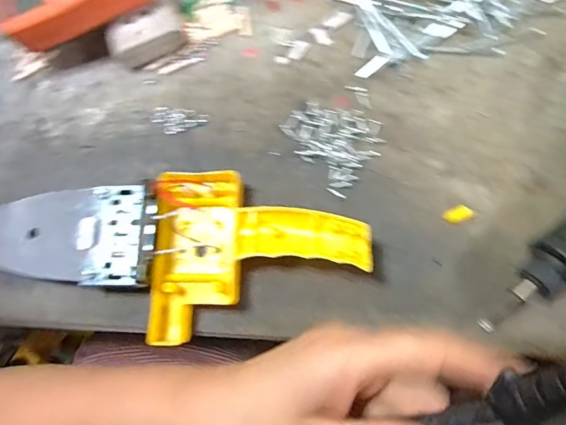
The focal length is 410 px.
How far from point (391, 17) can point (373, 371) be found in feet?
1.066

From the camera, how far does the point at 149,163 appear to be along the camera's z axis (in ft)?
1.127

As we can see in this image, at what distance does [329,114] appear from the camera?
1.157ft

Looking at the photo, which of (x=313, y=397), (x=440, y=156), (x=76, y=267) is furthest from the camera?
(x=440, y=156)

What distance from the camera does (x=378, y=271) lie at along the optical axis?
12.65 inches

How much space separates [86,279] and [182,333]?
0.079m

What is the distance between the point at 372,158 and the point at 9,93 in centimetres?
32.4

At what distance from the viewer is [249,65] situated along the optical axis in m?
0.367

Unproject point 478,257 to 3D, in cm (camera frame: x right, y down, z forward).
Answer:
(15.1, 3.5, 32.4)

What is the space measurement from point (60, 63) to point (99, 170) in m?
0.112

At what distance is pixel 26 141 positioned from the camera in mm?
344

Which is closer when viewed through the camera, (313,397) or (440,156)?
(313,397)

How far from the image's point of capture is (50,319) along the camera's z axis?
0.305 metres

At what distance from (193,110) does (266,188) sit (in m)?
0.096

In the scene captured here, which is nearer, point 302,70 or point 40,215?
point 40,215

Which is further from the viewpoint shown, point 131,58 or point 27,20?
point 131,58

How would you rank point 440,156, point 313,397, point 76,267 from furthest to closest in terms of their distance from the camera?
point 440,156, point 76,267, point 313,397

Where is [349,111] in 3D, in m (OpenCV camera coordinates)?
(0.057, -0.088, 0.355)

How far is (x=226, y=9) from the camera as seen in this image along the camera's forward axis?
37.8 centimetres

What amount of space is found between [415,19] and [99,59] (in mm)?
288

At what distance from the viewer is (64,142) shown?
0.341 m

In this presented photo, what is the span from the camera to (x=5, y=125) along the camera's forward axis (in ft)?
1.145

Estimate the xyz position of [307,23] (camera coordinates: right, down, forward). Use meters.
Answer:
(0.023, -0.175, 0.377)
